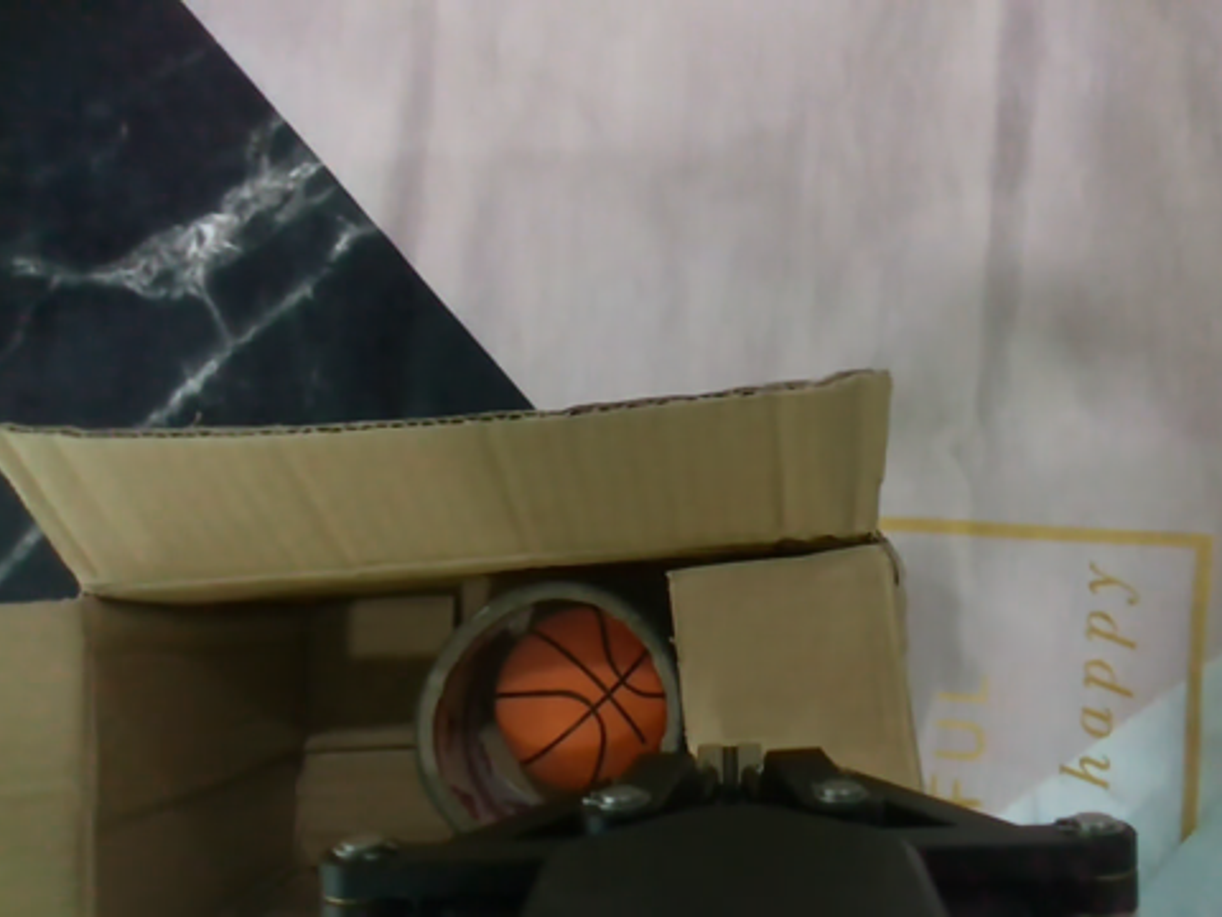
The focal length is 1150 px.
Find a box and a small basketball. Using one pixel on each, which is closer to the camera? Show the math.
Box: at (174, 714), depth ≈ 31.4 cm
Small basketball: at (581, 711), depth ≈ 35.3 cm
Compare the depths: 31.4 < 35.3
Closer: box
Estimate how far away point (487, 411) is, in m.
0.43
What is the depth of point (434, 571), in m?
0.28
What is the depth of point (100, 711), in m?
0.28
